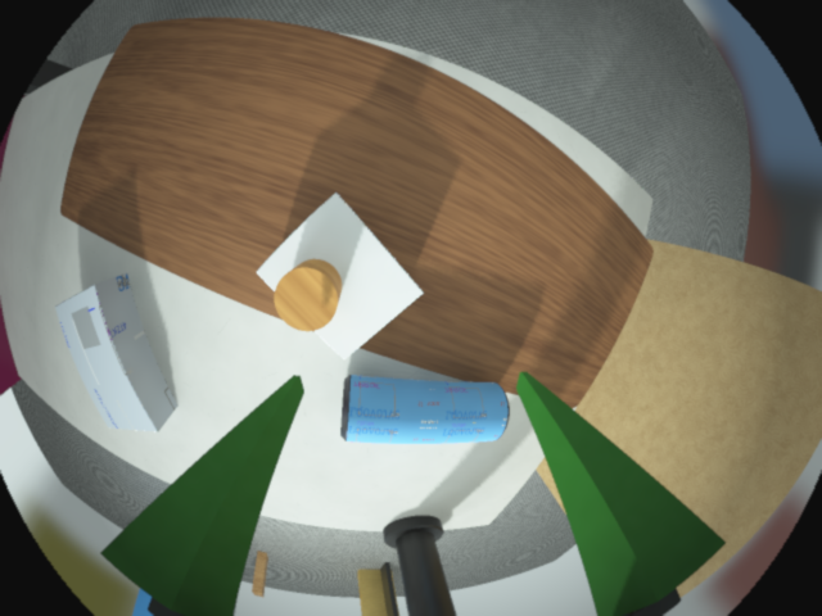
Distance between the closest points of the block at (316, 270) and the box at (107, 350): 16.2 centimetres
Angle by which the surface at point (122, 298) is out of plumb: 0°
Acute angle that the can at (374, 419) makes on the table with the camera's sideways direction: 11°
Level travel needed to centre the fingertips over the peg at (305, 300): 5.6 centimetres
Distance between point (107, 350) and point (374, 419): 24.3 centimetres
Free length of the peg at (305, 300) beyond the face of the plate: 3.0 centimetres
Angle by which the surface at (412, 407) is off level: 46°
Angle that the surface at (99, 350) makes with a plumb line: 90°
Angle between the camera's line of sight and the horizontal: 69°
